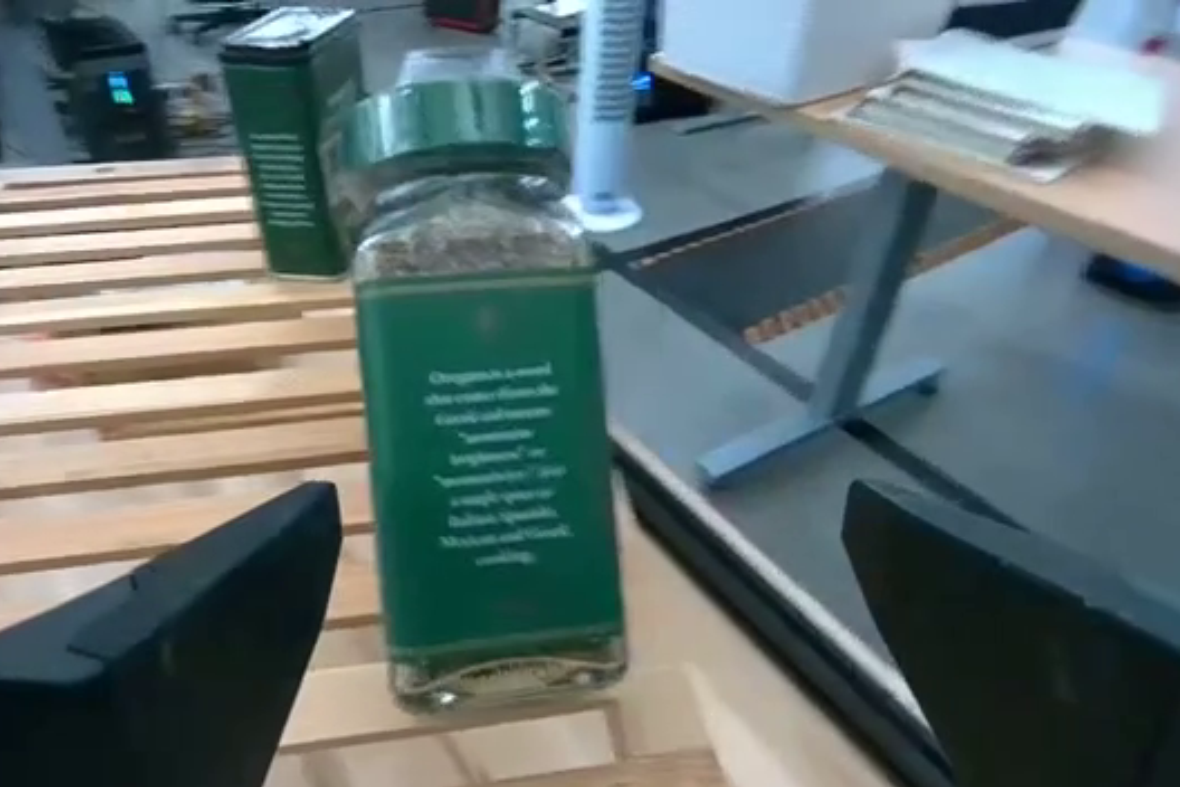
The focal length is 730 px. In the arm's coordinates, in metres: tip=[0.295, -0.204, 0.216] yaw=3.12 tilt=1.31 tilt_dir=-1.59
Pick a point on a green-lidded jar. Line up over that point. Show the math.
Green-lidded jar: pixel (483, 403)
Where the gripper would land: (587, 617)
Gap right in the picture ≈ -0.017 m
Gap up in the picture ≈ 0.021 m
Picture right, in the arm's axes = (cos(yaw), sin(yaw)) = (cos(3.12), sin(3.12)) = (-1.000, 0.022)
Picture up, in the arm's axes = (-sin(yaw), cos(yaw)) = (-0.022, -1.000)
Move = gap right × picture right + gap up × picture up = -0.017 × (-1.000, 0.022) + 0.021 × (-0.022, -1.000) = (0.017, -0.021) m
Target = tip + move = (0.295, -0.204) + (0.017, -0.021) = (0.312, -0.225) m
Distance to move = √(0.017² + (-0.021)²) = 0.027 m
Lined up already (within 0.02 m)? 0.027 ≥ 0.02, so no
